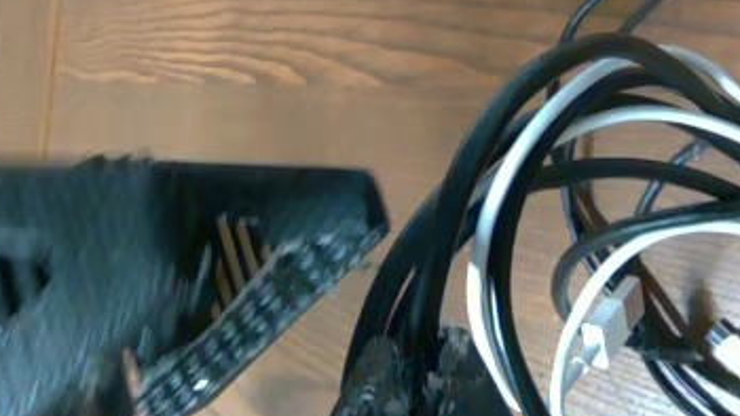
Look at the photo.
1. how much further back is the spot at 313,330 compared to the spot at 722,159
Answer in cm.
18.6 centimetres
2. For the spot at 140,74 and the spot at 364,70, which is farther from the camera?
the spot at 140,74
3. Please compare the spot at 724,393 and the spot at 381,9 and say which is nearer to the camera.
the spot at 724,393
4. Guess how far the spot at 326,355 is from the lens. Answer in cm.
42.9 centimetres
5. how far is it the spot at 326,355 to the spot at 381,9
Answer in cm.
21.1 centimetres
